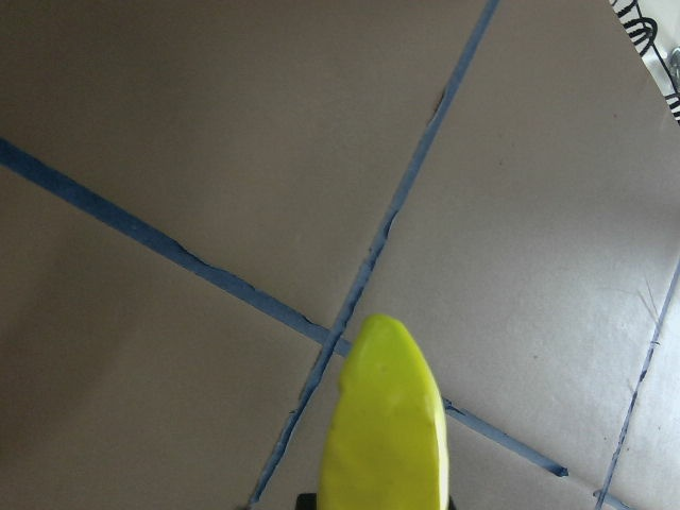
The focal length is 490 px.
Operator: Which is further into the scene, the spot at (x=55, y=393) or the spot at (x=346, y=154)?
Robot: the spot at (x=346, y=154)
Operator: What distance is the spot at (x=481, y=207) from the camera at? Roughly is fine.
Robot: 38 cm
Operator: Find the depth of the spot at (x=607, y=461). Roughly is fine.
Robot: 51 cm
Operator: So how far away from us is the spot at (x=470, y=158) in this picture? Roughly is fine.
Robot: 37 cm
